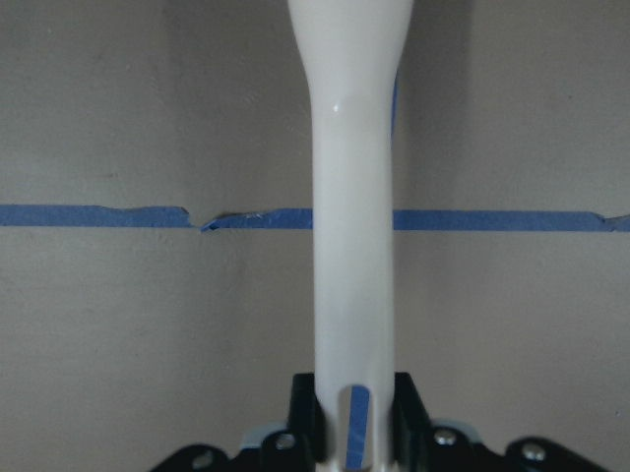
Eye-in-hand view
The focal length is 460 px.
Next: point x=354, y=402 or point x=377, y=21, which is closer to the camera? point x=377, y=21
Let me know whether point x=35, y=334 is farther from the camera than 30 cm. no
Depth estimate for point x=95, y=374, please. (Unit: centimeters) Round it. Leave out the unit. 23
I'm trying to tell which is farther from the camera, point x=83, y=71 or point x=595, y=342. point x=595, y=342
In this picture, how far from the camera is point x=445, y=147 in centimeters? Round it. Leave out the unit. 19
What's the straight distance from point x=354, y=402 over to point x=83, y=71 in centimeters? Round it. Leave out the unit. 20
